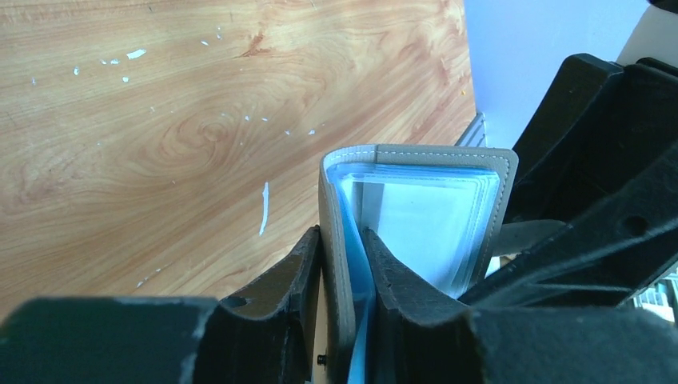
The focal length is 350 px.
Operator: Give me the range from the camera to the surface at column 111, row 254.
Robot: 0.15 m.
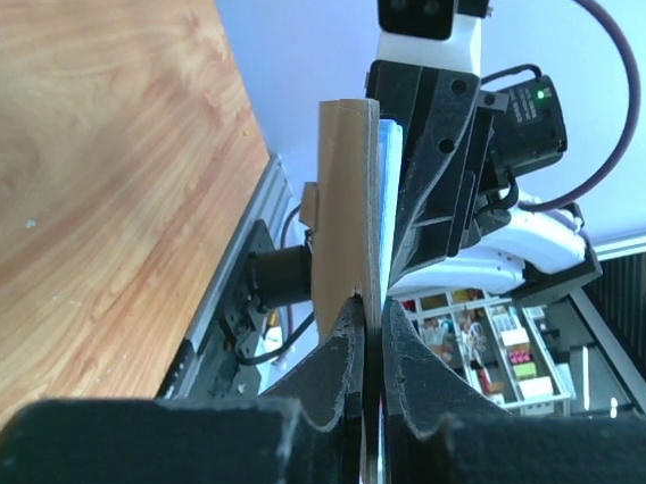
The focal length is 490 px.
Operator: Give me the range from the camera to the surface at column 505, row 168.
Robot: 0.34 m.
